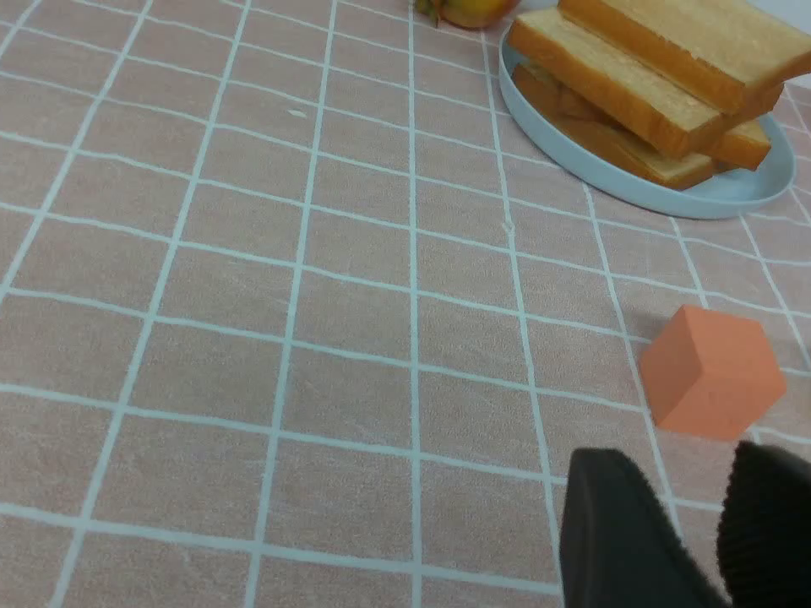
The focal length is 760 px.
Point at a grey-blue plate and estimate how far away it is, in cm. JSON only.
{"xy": [739, 191], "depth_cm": 44.7}
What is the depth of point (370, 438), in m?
0.252
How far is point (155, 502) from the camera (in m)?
0.213
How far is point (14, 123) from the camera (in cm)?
30.1
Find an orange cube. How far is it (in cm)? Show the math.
Location: (709, 368)
Endpoints: (699, 435), (726, 314)
Apparent span = √((726 − 699)² + (435 − 314)²) = 124 px
True span ≈ 4.9 cm
Depth = focal length × true span ÷ apparent span = 760 × 4.9 ÷ 124 = 30.0 cm
